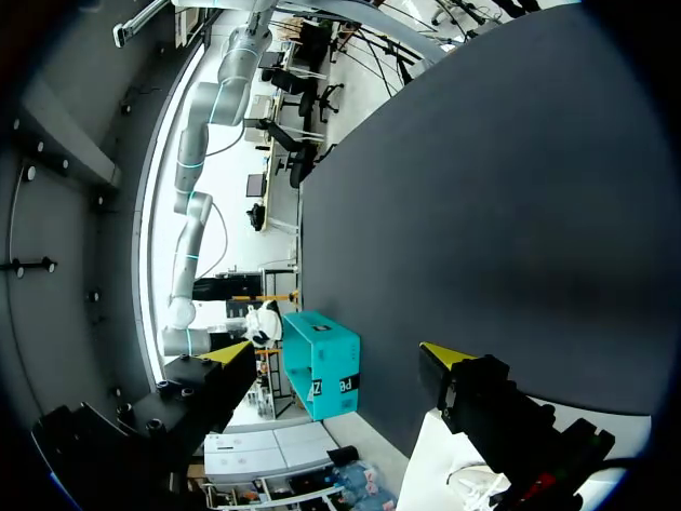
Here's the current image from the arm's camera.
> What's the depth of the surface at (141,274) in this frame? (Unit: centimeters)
226.0 centimeters
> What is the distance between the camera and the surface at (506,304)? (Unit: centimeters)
28.0 centimeters
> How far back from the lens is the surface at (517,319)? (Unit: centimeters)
25.8 centimeters
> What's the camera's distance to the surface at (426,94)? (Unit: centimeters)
41.2 centimeters
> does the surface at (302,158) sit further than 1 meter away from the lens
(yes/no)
Yes
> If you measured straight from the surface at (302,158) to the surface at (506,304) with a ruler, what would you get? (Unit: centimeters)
249.8 centimeters
